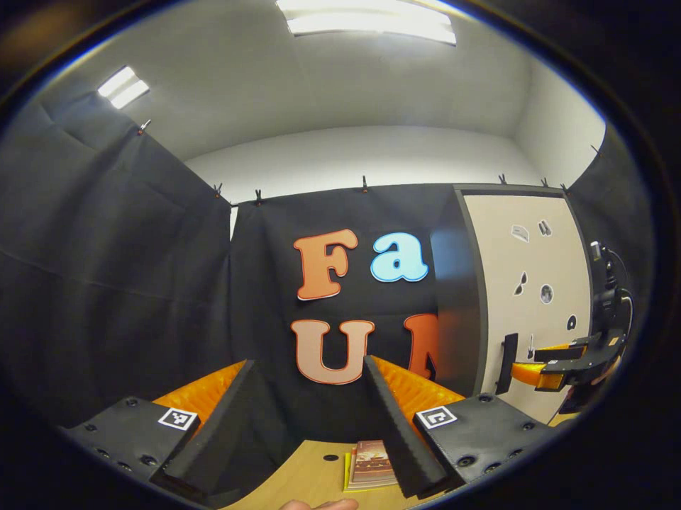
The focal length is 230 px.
How far is point x=358, y=324 from where the picture was taken? Use cm. Number only.

79.2

How far is point x=370, y=151 from where the picture was taken? Use cm. Number only.

195.7

How far is point x=284, y=97 from where the picture was taken? Use cm. Number only.

157.1

